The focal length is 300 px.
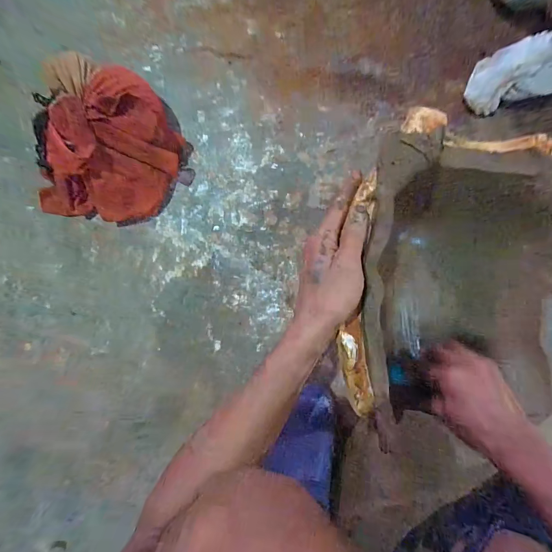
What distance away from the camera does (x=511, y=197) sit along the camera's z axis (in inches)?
14.95

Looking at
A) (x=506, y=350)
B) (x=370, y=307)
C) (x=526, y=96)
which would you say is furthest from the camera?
(x=526, y=96)

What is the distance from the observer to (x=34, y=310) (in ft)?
1.66

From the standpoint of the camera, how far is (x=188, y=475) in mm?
284

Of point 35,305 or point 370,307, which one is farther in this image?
point 35,305

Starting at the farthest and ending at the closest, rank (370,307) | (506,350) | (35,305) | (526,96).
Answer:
(35,305) > (526,96) > (506,350) > (370,307)

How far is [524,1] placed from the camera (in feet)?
1.41

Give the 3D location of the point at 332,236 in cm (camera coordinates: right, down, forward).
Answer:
(5.5, -3.9, 29.4)

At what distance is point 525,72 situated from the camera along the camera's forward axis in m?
0.42

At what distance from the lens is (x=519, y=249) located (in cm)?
38.6

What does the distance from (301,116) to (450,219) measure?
277mm

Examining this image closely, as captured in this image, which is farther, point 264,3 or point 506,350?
point 264,3

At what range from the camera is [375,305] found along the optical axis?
1.004 feet

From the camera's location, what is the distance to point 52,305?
0.49m

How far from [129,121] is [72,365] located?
39.0 cm

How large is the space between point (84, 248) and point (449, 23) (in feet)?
2.23

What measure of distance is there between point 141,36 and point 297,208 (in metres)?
0.36

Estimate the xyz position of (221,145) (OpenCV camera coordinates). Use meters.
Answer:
(-0.087, -0.209, 0.484)

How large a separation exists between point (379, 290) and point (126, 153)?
1.251 feet

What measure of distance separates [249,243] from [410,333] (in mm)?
282

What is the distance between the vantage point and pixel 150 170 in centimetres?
45.0

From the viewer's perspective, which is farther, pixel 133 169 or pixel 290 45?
pixel 290 45

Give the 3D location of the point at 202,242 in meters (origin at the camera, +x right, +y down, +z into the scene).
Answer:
(-0.119, -0.054, 0.486)
